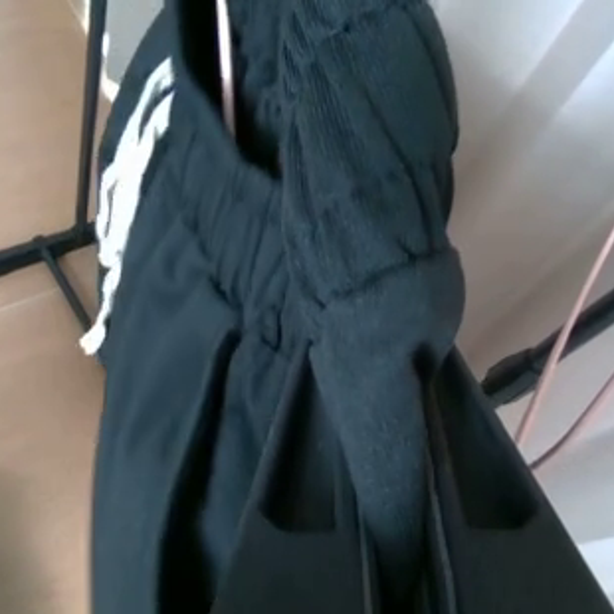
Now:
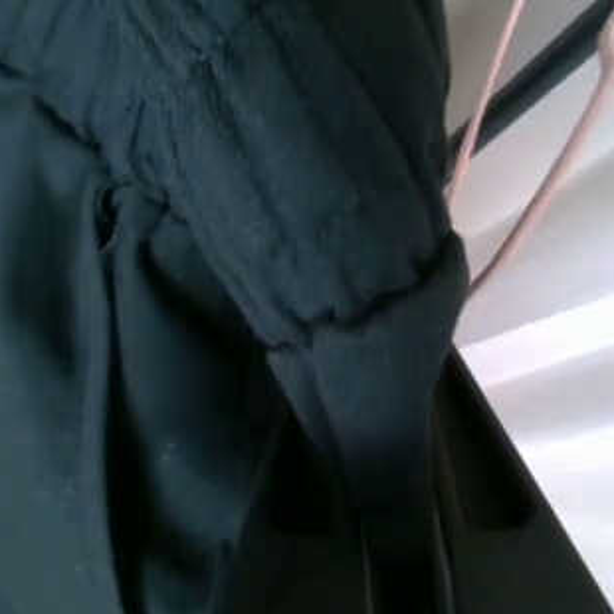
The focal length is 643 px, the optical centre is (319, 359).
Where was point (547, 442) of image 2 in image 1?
out of view
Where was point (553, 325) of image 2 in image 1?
out of view
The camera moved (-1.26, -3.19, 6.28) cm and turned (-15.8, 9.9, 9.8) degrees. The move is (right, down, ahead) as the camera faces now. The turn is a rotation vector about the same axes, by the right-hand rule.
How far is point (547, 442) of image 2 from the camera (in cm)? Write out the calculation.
In image 1: out of view, so can't triangulate
Depth ≈ 96.1 cm
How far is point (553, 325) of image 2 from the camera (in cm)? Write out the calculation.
In image 1: out of view, so can't triangulate
Depth ≈ 79.9 cm
